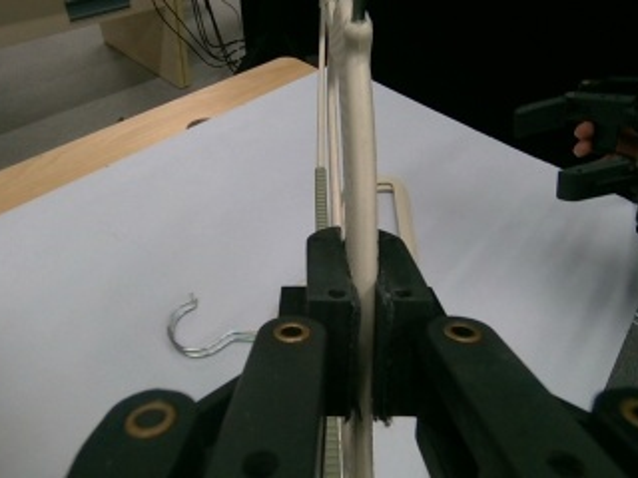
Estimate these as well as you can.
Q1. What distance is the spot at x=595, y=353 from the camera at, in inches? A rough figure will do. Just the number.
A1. 14

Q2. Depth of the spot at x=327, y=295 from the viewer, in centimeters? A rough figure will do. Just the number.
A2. 8

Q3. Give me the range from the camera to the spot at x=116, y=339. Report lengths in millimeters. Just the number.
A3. 330

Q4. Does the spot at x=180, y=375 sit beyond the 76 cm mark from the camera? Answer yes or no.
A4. no

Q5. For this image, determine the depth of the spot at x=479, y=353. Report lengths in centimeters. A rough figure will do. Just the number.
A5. 7

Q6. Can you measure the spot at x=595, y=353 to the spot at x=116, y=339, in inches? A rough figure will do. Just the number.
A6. 15

